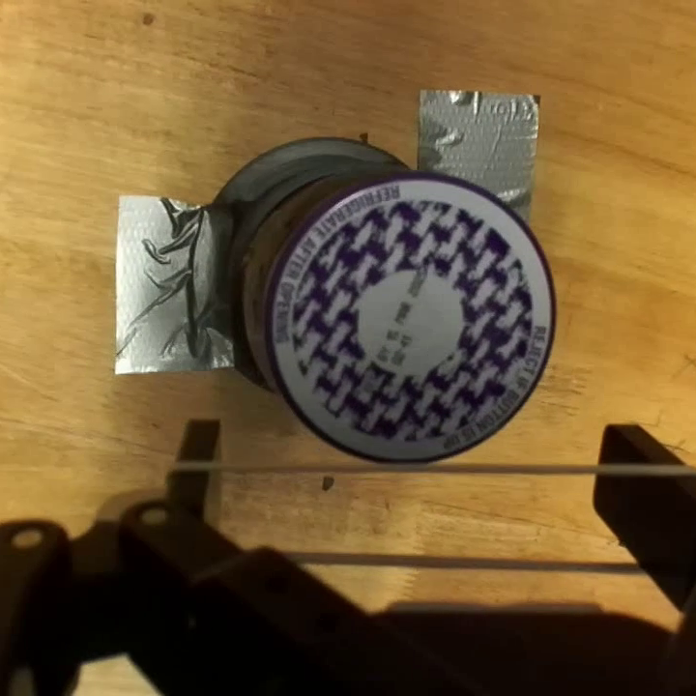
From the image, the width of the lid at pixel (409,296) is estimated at 6.3 centimeters.
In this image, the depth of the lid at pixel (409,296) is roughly 15.6 centimeters.
